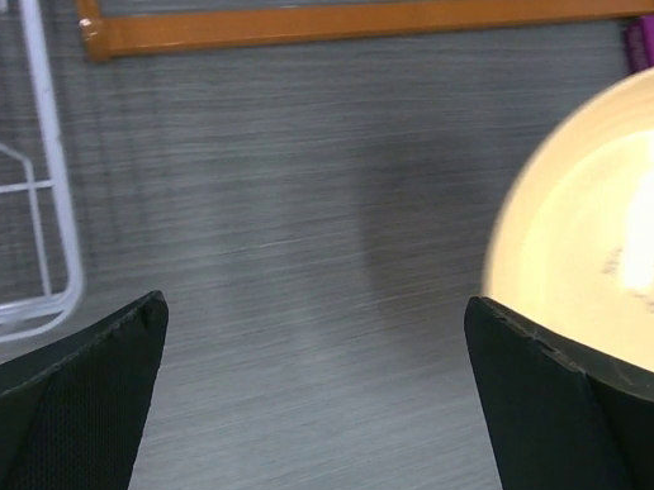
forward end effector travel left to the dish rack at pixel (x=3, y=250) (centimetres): 10
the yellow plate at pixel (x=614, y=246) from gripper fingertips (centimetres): 17
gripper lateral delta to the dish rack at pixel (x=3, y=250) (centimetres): 18 left
